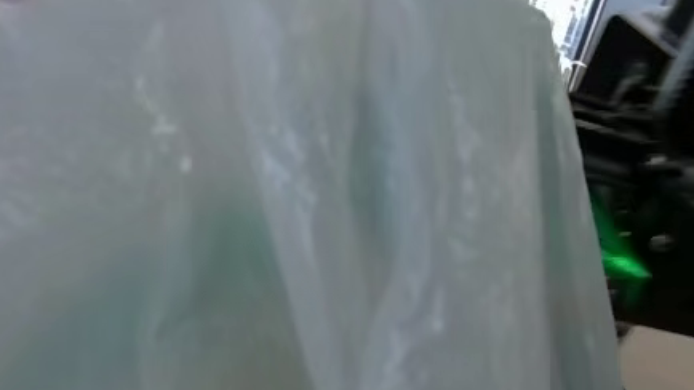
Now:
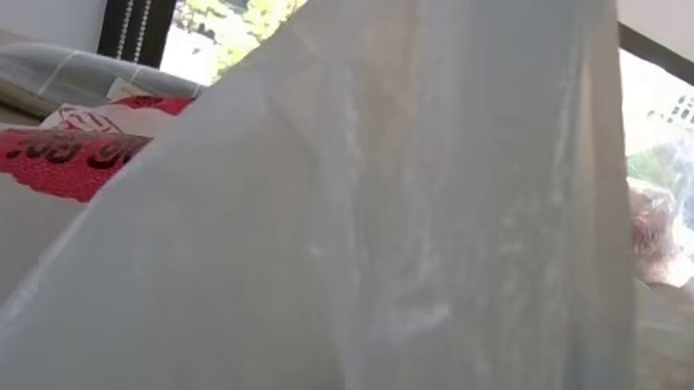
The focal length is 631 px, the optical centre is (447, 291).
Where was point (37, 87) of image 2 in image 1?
out of view
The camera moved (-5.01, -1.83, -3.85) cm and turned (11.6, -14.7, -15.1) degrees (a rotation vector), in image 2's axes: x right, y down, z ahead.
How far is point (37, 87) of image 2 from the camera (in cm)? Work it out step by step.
In image 1: out of view, so can't triangulate
Depth by eye: about 36.6 cm
